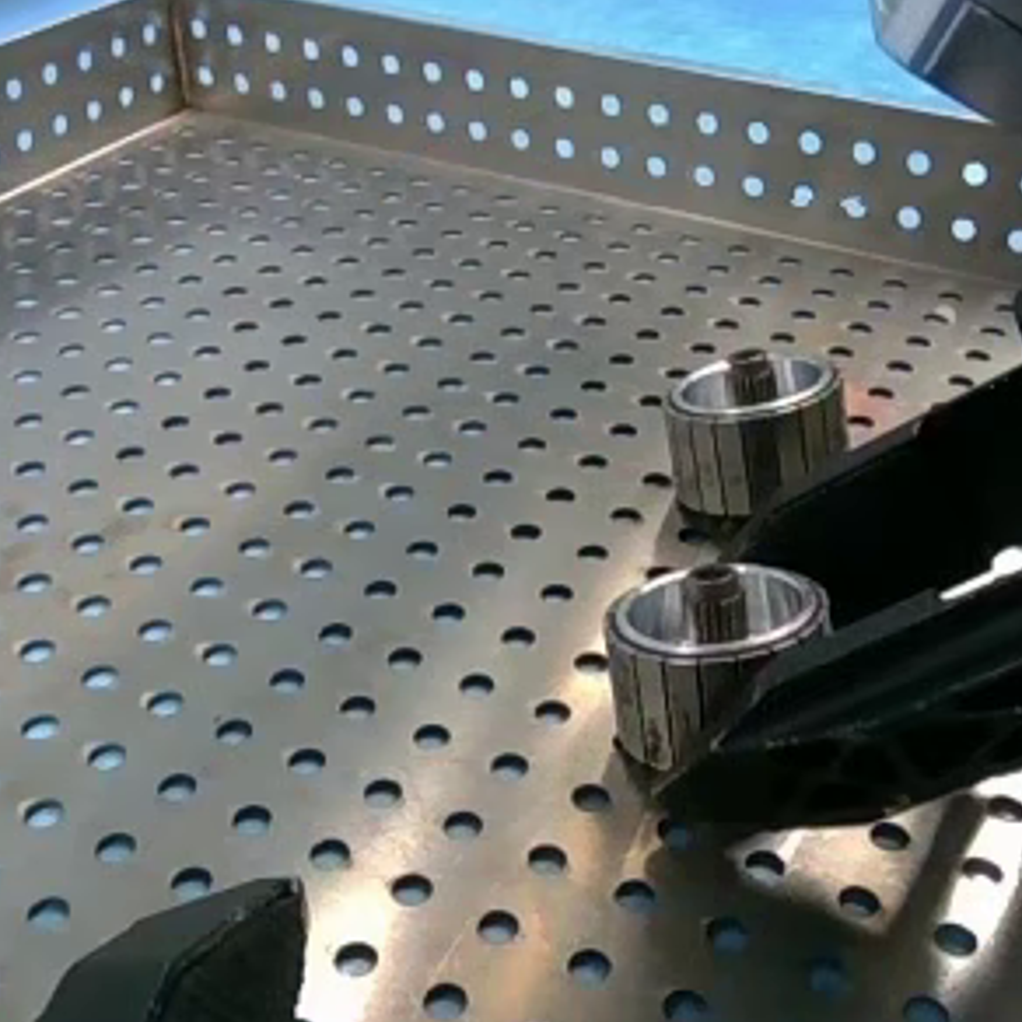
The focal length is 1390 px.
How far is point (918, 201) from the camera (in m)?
0.36
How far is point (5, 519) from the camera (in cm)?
28.0
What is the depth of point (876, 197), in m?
0.37
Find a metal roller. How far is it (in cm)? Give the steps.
Location: (698, 631)
Endpoints: (617, 711), (771, 569)
Size in the image = √((771 − 617)² + (711 − 569)²) = 209 px
Physical size ≈ 3.4 cm
Distance from the camera = focal length × physical size ÷ size in the image = 1390 × 3.4 ÷ 209 = 22.6 cm
